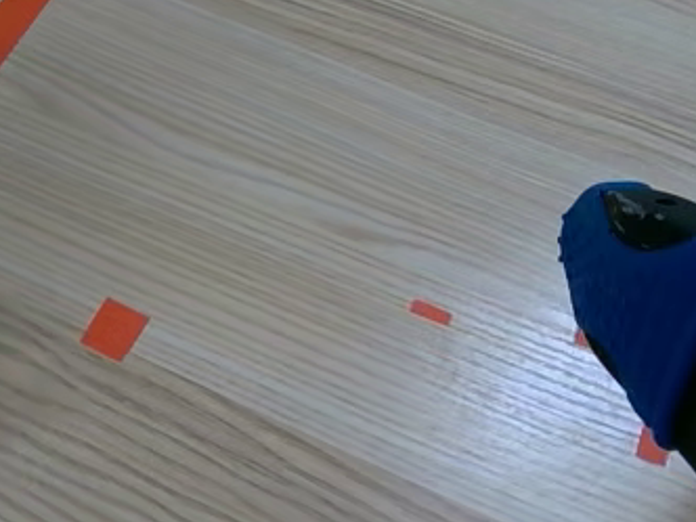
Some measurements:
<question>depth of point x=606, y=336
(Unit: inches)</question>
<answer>Approximately 4.2 in.</answer>
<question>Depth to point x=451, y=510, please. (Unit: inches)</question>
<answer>Approximately 11.7 in.</answer>
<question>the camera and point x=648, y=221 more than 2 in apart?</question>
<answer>Yes.</answer>
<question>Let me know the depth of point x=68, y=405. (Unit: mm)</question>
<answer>Approximately 297 mm.</answer>
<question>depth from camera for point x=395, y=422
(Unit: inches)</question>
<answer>Approximately 12.1 in.</answer>
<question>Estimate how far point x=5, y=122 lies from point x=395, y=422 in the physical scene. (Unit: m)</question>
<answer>Approximately 0.201 m.</answer>
